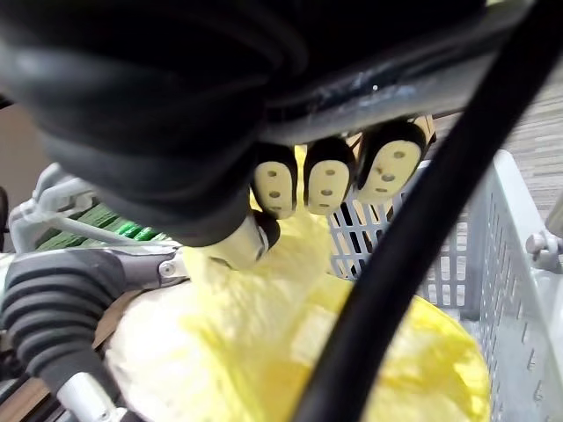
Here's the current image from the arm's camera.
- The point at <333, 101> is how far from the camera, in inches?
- Roughly 2.6 in from the viewpoint.
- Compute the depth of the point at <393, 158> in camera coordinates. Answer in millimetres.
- I'd estimate 83 mm.
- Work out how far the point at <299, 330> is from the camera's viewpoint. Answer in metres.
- Approximately 0.160 m.
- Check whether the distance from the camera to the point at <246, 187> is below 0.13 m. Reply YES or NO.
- YES
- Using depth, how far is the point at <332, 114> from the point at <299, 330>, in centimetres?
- Somewhere around 13.0 cm.
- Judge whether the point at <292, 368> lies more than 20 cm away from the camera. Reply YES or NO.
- NO
